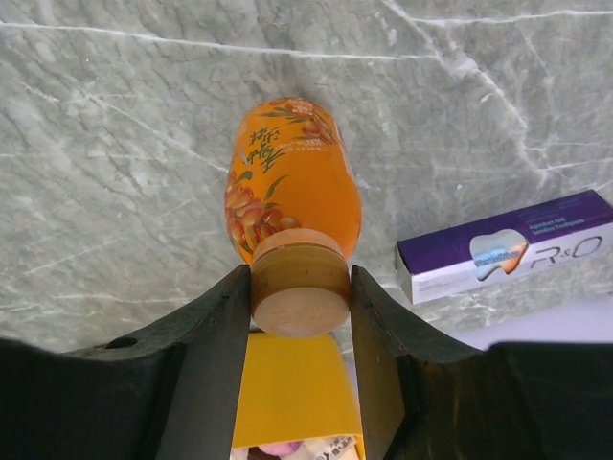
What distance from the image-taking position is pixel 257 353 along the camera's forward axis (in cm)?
37.8

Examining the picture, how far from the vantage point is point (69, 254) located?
0.288 m

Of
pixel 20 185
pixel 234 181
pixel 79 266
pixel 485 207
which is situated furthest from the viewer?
pixel 485 207

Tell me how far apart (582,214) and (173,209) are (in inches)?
13.40

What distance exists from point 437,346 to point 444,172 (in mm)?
246

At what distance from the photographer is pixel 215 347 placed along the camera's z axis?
0.095 meters

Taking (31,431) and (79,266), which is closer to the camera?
(31,431)

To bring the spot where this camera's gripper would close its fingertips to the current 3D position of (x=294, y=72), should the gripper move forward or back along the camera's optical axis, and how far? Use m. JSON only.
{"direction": "forward", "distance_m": 0.072}

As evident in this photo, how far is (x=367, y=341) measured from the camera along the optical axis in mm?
96

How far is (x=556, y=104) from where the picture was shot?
26.9 cm

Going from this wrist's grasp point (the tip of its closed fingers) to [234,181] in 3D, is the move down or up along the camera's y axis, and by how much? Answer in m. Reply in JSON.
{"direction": "up", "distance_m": 0.040}

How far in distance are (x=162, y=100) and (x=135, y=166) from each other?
52mm

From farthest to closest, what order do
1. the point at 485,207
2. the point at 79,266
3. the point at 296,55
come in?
the point at 485,207, the point at 79,266, the point at 296,55

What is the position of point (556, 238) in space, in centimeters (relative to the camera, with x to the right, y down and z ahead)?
(20.4, 0.9, 31.5)

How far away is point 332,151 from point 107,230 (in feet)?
0.639

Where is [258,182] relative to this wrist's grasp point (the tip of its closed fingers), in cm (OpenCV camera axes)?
(-1.9, -3.8, 1.3)

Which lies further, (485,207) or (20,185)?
(485,207)

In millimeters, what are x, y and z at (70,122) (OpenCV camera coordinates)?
(-143, -62, 219)

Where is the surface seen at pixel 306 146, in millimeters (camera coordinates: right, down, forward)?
(-3, -37, 170)

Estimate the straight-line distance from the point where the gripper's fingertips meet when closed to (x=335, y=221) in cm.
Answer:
2.8

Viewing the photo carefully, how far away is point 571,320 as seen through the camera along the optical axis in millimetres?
519

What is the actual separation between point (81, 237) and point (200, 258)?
88 millimetres

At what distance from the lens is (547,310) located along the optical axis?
535 millimetres

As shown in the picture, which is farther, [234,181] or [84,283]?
[84,283]

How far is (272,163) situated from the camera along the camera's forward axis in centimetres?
16.5

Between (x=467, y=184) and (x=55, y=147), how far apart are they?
0.296 metres

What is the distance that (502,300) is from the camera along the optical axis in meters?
0.454
